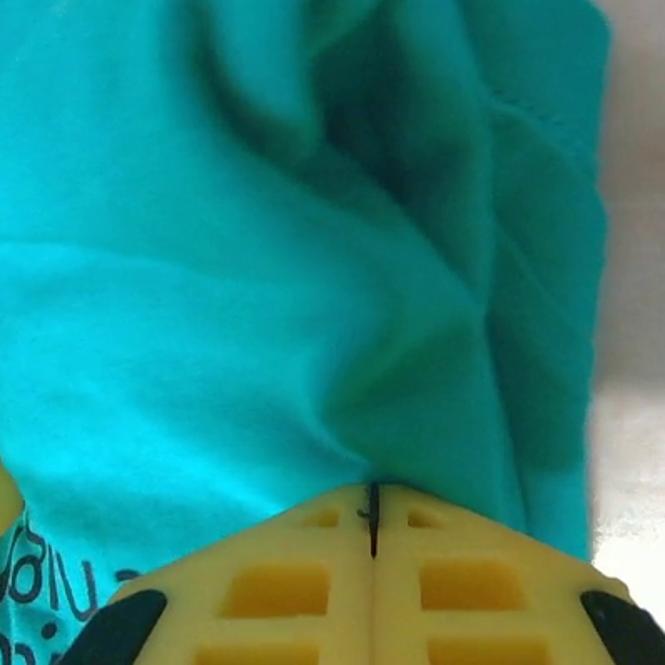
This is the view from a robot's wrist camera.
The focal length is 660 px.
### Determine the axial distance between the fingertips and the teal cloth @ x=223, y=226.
Still 0.038 m.

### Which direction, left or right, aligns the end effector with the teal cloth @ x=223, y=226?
Left, judging by the image.

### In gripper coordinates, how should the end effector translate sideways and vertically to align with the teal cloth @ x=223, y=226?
The gripper should go 0.026 m to the left and 0.030 m up.

